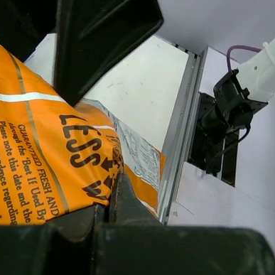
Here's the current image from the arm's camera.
(1) Distance of the surface at 196,170 from the lens? (in inches) Number only.
Solution: 21.5
(2) Is it the case that the surface at 205,144 is closer to the camera than the surface at 48,141?
Solution: no
(3) How far is the surface at 10,21 from where the picture was taken? (in inches) Number only.
Solution: 8.1
(4) What's the distance from my viewpoint to the surface at 224,178? (in inches) Number only.
Solution: 22.3
(5) how far away is the surface at 4,147 from the camera in this shot
(in inches) Number only.
Solution: 3.9
(6) Estimate how far from the lens the surface at 92,42 is. (in inches) Number only.
Solution: 6.0
